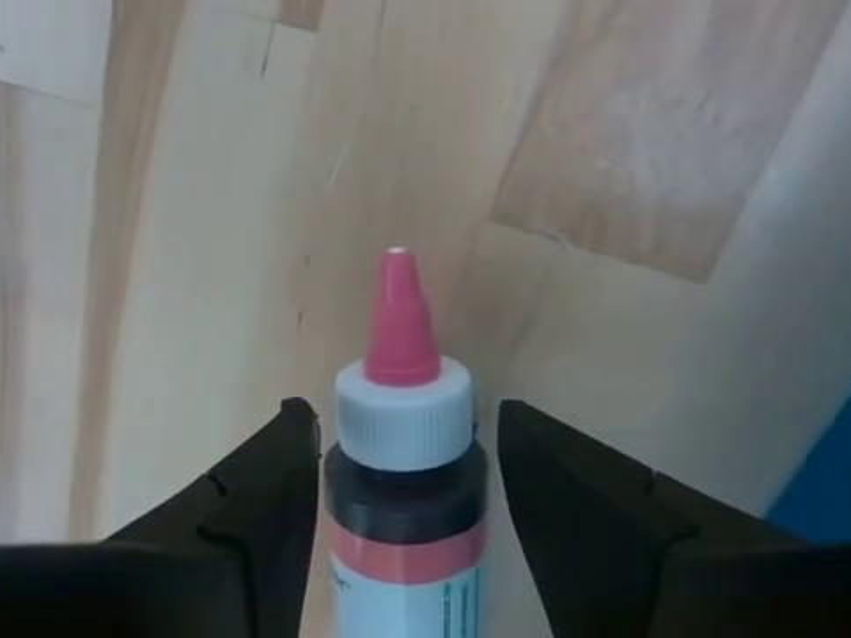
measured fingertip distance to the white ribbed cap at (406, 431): 0.4 inches
